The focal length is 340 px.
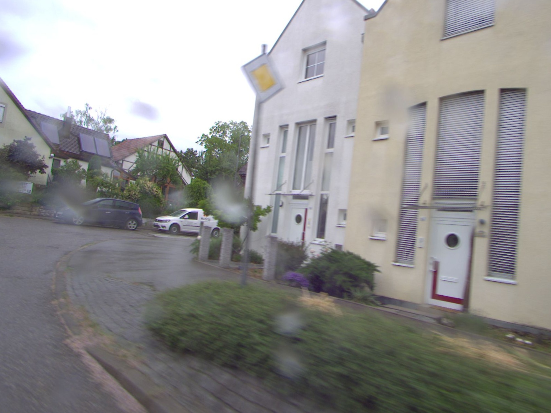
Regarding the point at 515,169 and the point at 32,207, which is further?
the point at 32,207

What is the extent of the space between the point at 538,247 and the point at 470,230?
1327 millimetres

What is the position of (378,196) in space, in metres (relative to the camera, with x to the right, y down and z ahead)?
(2.79, -0.26, 9.01)

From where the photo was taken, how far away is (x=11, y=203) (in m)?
19.1

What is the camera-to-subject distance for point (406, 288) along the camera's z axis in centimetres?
814

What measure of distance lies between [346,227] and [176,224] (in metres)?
14.9

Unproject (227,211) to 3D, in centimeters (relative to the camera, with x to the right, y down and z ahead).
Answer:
(-170, 16, 1230)

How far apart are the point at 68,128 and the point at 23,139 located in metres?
7.83

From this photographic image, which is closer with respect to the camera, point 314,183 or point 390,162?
point 390,162

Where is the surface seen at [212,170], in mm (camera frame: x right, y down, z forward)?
(-6319, -3493, 35229)

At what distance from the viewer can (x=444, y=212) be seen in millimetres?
7961

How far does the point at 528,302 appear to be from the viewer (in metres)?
6.44

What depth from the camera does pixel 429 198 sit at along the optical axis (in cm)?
804

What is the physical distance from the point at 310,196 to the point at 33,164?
18.1 metres

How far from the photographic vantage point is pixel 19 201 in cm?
1931

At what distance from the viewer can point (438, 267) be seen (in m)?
7.77

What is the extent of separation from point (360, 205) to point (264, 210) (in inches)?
160

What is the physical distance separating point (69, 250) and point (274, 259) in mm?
5701

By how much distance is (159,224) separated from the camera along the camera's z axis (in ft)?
70.3

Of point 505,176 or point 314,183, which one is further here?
point 314,183

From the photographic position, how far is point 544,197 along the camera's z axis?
649 cm

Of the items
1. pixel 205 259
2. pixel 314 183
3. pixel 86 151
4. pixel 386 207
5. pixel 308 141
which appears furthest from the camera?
pixel 86 151

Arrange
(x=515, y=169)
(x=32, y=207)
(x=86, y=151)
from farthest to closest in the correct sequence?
(x=86, y=151) → (x=32, y=207) → (x=515, y=169)
